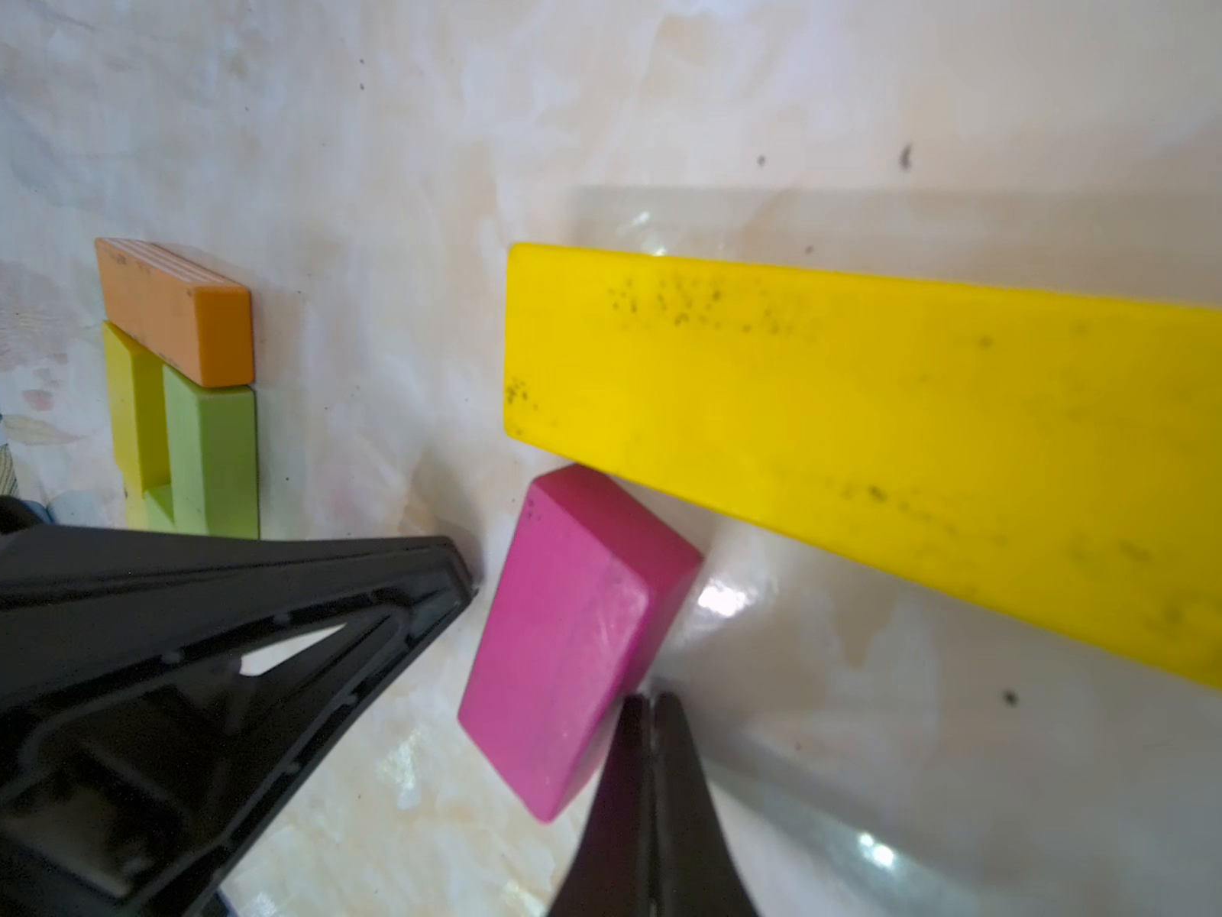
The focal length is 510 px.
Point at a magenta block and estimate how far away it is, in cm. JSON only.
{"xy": [599, 575], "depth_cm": 8.0}
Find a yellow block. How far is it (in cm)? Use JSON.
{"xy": [1078, 460], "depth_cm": 4.8}
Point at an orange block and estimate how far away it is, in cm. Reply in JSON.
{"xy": [182, 310], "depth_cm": 15.6}
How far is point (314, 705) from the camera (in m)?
0.106
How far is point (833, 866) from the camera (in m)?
0.085
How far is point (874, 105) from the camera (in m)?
0.066
